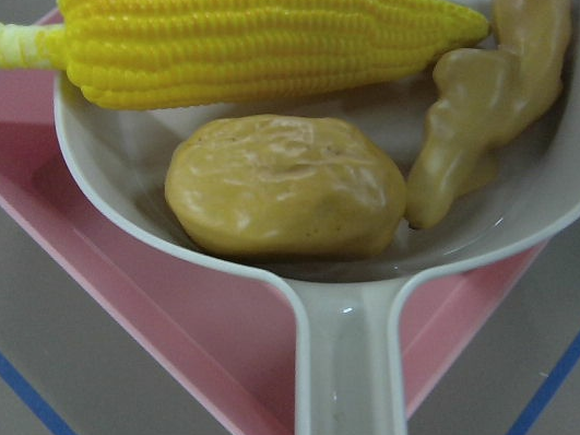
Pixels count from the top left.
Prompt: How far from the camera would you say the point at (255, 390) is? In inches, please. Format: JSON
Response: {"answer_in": 13.4}

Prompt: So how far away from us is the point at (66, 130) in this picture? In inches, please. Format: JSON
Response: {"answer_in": 7.1}

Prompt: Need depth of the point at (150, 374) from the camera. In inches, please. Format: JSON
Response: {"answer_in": 13.8}

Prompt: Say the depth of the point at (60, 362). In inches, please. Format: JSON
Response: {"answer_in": 14.1}

